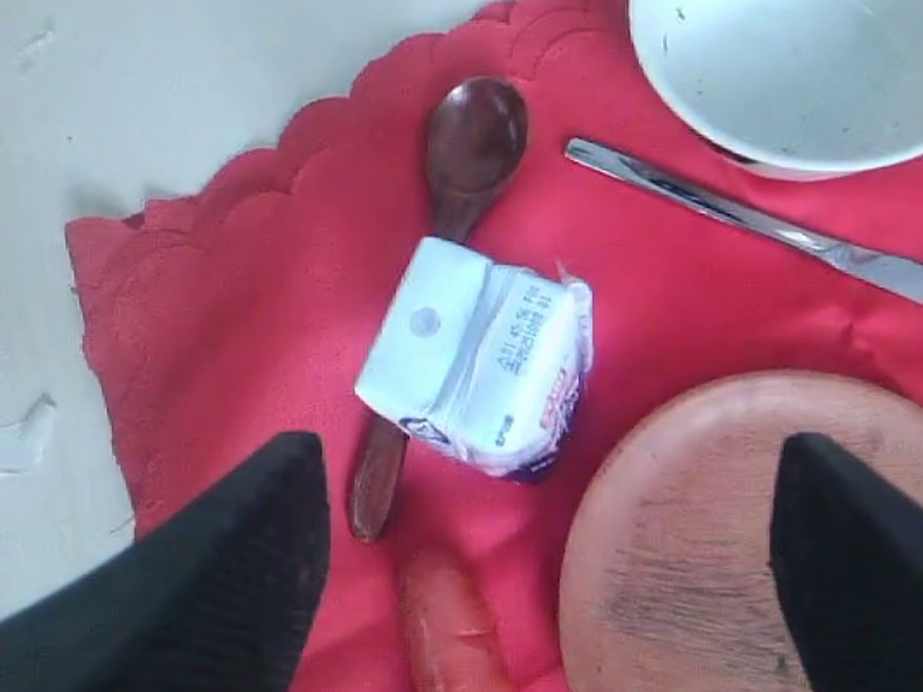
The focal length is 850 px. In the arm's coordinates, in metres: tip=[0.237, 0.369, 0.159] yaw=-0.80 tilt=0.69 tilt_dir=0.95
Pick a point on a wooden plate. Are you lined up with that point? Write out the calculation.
Wooden plate: at (706, 541)
Spot straight below the gripper: (610, 522)
Error right in the picture ≈ 0.030 m
Error up in the picture ≈ -0.006 m
Picture right, in the arm's axes = (cos(yaw), sin(yaw)) = (cos(-0.80), sin(-0.80)) = (0.697, -0.717)
Picture up, in the arm's axes = (-sin(yaw), cos(yaw)) = (0.717, 0.697)
Move = error right · picture right + error up · picture up = 0.030 · (0.697, -0.717) + (-0.006) · (0.717, 0.697) = (0.017, -0.026) m
New position = tip + move = (0.237, 0.369) + (0.017, -0.026) = (0.254, 0.343) m
Distance to move = √(0.017² + (-0.026)²) = 0.031 m
Lined up (within 0.02 m)? 0.031 ≥ 0.02, so no
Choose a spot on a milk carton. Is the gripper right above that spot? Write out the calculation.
Milk carton: at (483, 362)
Spot straight below the gripper: (610, 522)
Error right in the picture ≈ -0.027 m
Error up in the picture ≈ 0.034 m
Picture right, in the arm's axes = (cos(yaw), sin(yaw)) = (cos(-0.80), sin(-0.80)) = (0.697, -0.717)
Picture up, in the arm's axes = (-sin(yaw), cos(yaw)) = (0.717, 0.697)
Move = error right · picture right + error up · picture up = -0.027 · (0.697, -0.717) + 0.034 · (0.717, 0.697) = (0.006, 0.043) m
New position = tip + move = (0.237, 0.369) + (0.006, 0.043) = (0.243, 0.412) m
Distance to move = √(0.006² + 0.043²) = 0.043 m
Lined up (within 0.02 m)? 0.043 ≥ 0.02, so no
